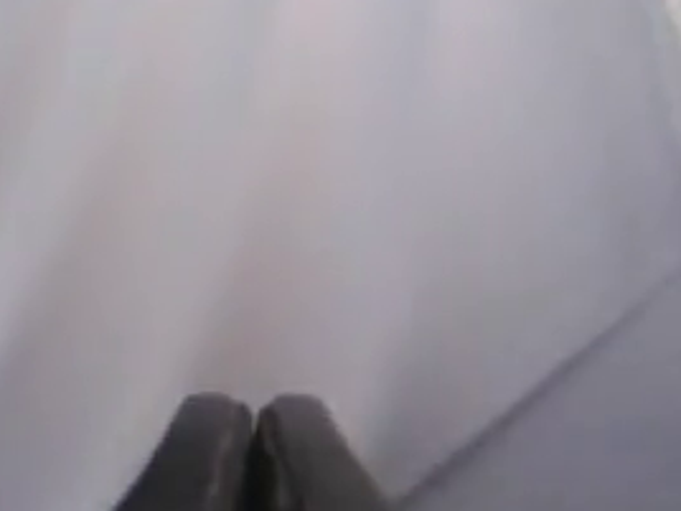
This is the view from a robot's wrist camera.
the backdrop seen at (x=64, y=102) depth value (cm): 125.2
spatial distance the backdrop seen at (x=64, y=102) to pixel (x=339, y=36) (cm): 29.5
direct distance pixel (x=387, y=21)–pixel (x=39, y=105) (cm): 37.2
pixel (x=262, y=217)–pixel (x=512, y=52) distance (cm): 28.5
estimated depth of pixel (x=262, y=217) (cm): 122.3
